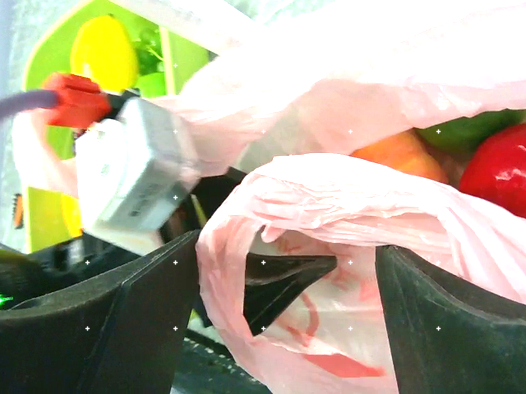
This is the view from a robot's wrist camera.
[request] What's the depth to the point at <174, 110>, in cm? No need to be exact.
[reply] 18 centimeters
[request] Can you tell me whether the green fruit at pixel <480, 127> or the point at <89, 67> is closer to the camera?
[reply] The green fruit at pixel <480, 127>
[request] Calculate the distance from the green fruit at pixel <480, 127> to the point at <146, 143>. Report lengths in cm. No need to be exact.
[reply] 18 centimeters
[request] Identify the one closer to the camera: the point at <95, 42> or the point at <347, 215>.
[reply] The point at <347, 215>
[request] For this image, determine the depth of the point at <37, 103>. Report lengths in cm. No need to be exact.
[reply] 14 centimeters
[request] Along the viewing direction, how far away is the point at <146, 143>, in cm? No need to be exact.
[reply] 14 centimeters
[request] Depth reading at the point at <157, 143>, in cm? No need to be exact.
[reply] 14 centimeters
